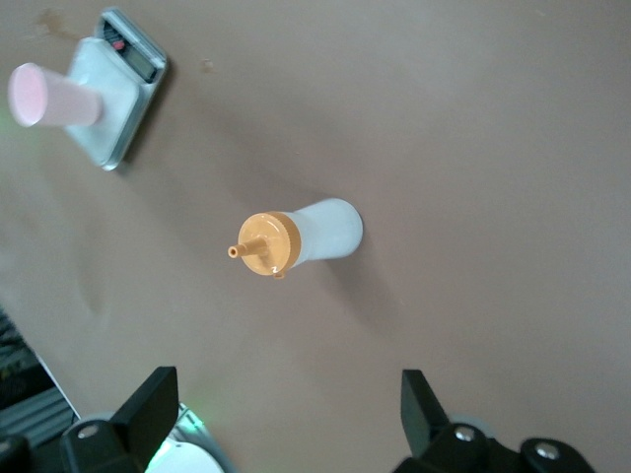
The surface at (107, 270) vs the surface at (523, 104), which is nearer the lens?
Answer: the surface at (523, 104)
Is the surface at (522, 112) set back farther from the camera than the surface at (99, 402)?
Answer: no
Is the surface at (32, 387) farther from the camera than the surface at (566, 281), or is it the other way around?
Answer: the surface at (32, 387)
Q: distance between the surface at (523, 104) and the surface at (32, 387)? Write numbers in words.
Answer: one thousand seven hundred twenty-seven millimetres
Can you tell how far the surface at (589, 19) is from the camera? Write numbers in words.
Answer: three hundred thirty-two millimetres
The surface at (566, 281) from the surface at (589, 19), distance? Write numbers in words.
Answer: two hundred thirty-six millimetres
